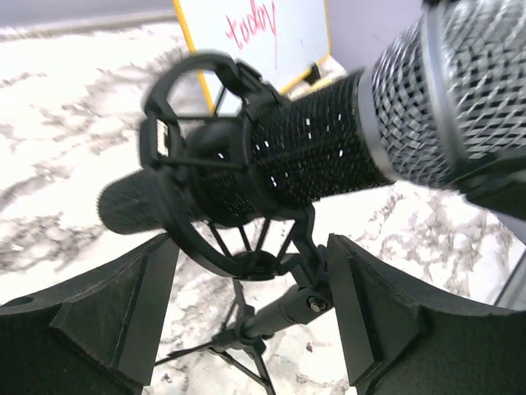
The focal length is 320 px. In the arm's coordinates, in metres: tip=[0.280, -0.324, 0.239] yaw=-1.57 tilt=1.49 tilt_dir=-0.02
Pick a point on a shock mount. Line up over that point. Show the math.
Shock mount: pixel (206, 164)
Where the gripper would land: (251, 242)
Gap right in the image: about -0.026 m
Gap up in the image: about 0.018 m
Image right, in the arm's axes = (cos(yaw), sin(yaw)) = (cos(-1.57), sin(-1.57)) = (0.001, -1.000)
Image up, in the arm's axes = (-sin(yaw), cos(yaw)) = (1.000, 0.001)
Move = gap right * image right + gap up * image up = -0.026 * (0.001, -1.000) + 0.018 * (1.000, 0.001) = (0.018, 0.026) m
Target = tip + move = (0.280, -0.324) + (0.018, 0.026) = (0.298, -0.298) m
Length of the move = sqrt(0.018^2 + 0.026^2) = 0.032 m
Lined up before the move (within 0.02 m)? 0.032 >= 0.02, so no
